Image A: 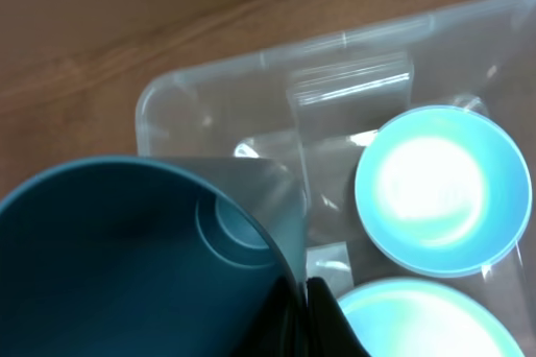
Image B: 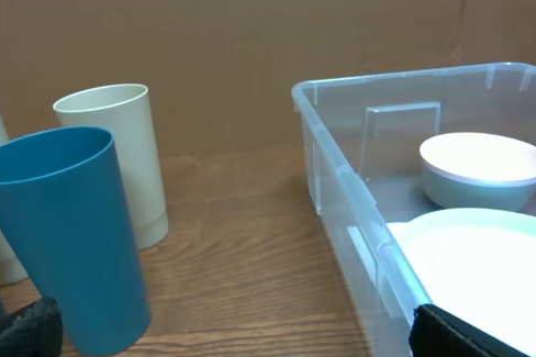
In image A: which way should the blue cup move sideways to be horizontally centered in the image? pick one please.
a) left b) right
a) left
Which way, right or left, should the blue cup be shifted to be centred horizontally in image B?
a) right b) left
a) right
